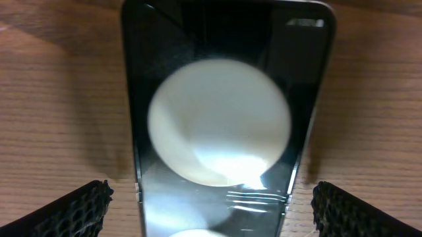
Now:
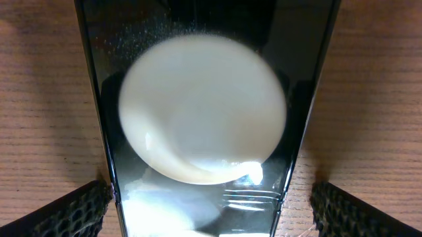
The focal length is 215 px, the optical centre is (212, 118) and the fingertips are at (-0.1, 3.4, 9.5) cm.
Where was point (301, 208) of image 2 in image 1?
[304, 211]
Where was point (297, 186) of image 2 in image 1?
[300, 190]
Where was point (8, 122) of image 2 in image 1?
[50, 128]
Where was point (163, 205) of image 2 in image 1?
[180, 205]
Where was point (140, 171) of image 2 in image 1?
[161, 172]
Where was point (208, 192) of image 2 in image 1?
[220, 194]
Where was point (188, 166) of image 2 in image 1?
[204, 169]
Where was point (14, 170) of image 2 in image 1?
[49, 170]
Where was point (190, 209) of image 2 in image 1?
[203, 209]
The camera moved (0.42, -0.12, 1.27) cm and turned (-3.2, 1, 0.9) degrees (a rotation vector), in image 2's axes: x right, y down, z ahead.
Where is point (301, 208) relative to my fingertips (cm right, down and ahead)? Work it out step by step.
In image 1: (304, 211)
Lens distortion: small
With the camera's turn undone = (304, 211) rotated by (3.2, -1, -0.9) degrees = (299, 195)
Parallax in y = 195 - 208 = -13 px
Pixels from centre = 195 - 118 = 77 px
Depth = (focal length * move down - pixels from centre * move ahead) / parallax = (215 * (-0.12) - 77 * 1.27) / (-13) = (-25.8 - 97.79) / (-13) = -123.59 / (-13) = 9.5 cm
Right of the camera = (x - centre x) * depth / focal length = (301 - 212) * 9.5 / 215 = 3.9 cm
Down from the camera = (y - centre y) * depth / focal length = (208 - 118) * 9.5 / 215 = 4.0 cm
From the fingertips = (right, down, depth) - fingertips = (3.9, 4.0, 9.5) - (-0.1, 3.4, 9.5) = (4.0, 0.6, 0.0) cm
Is that point where the fingertips would close? maybe
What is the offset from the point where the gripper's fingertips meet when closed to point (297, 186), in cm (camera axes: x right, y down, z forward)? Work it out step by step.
In image 1: (300, 190)
Lens distortion: small
With the camera's turn undone = (300, 190) rotated by (3.2, -1, -0.9) degrees = (295, 175)
Parallax in y = 175 - 186 = -11 px
Pixels from centre = 175 - 118 = 57 px
Depth = (focal length * move down - pixels from centre * move ahead) / parallax = (215 * (-0.12) - 57 * 1.27) / (-11) = (-25.8 - 72.39) / (-11) = -98.19 / (-11) = 8.9 cm
Right of the camera = (x - centre x) * depth / focal length = (297 - 212) * 8.9 / 215 = 3.5 cm
Down from the camera = (y - centre y) * depth / focal length = (186 - 118) * 8.9 / 215 = 2.8 cm
From the fingertips = (right, down, depth) - fingertips = (3.5, 2.8, 8.9) - (-0.1, 3.4, 9.5) = (3.6, -0.6, -0.6) cm
Is that point where the fingertips would close? maybe
